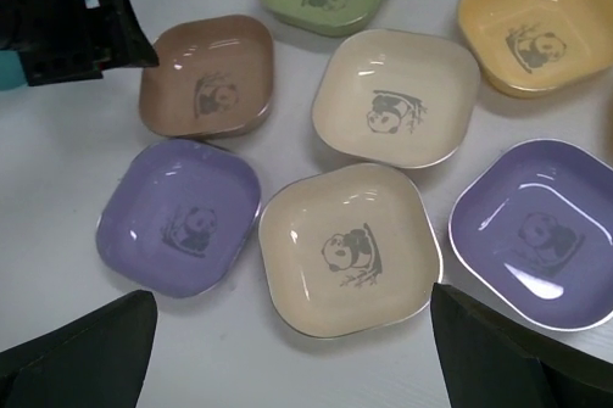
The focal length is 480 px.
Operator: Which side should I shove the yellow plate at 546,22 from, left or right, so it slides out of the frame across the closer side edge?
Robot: left
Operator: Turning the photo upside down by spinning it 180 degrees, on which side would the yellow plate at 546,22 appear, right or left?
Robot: left
